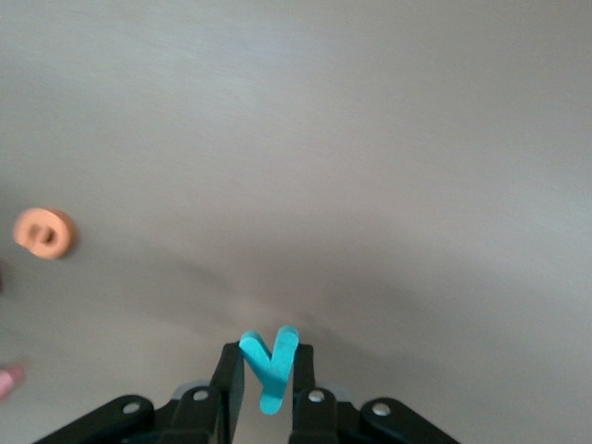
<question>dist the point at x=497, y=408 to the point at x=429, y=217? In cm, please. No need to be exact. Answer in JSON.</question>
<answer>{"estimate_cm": 12}</answer>
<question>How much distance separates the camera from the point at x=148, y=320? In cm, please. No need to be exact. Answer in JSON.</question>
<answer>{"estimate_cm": 21}</answer>
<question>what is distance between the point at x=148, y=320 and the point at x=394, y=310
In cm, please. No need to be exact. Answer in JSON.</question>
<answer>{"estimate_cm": 14}</answer>
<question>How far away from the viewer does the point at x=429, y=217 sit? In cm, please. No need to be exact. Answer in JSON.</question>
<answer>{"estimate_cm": 20}</answer>
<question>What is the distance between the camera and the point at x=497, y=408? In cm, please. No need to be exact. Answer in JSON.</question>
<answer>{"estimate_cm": 22}</answer>
